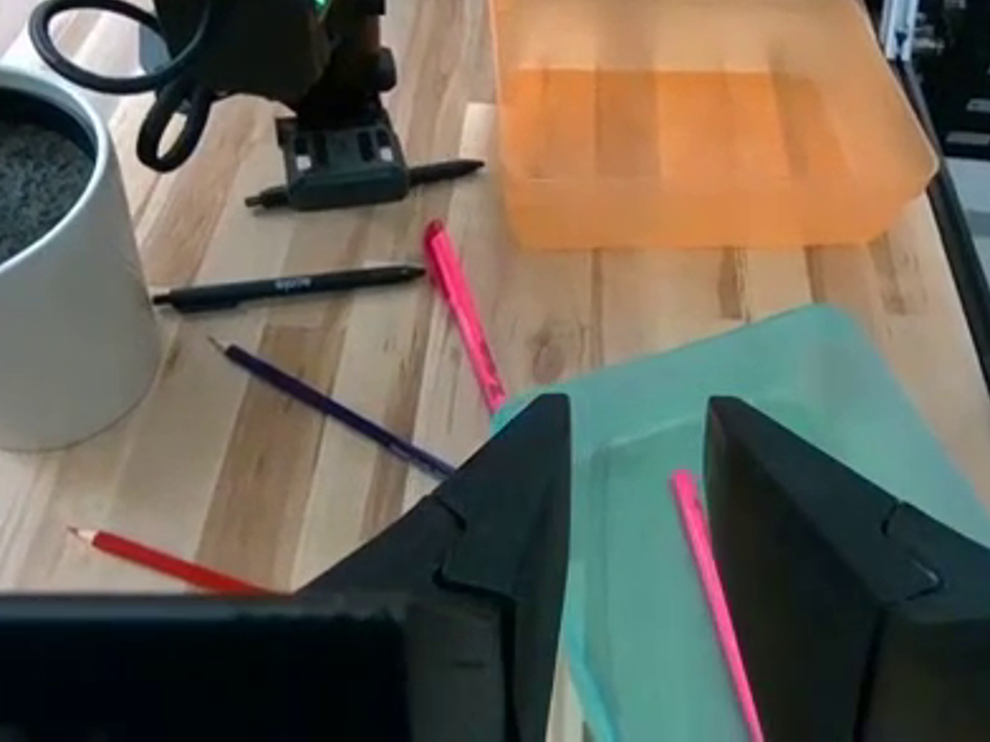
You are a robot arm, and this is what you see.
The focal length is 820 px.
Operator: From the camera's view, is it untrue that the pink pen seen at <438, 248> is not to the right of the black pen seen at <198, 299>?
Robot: Yes.
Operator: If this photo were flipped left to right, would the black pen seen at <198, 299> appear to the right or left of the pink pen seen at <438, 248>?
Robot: Right.
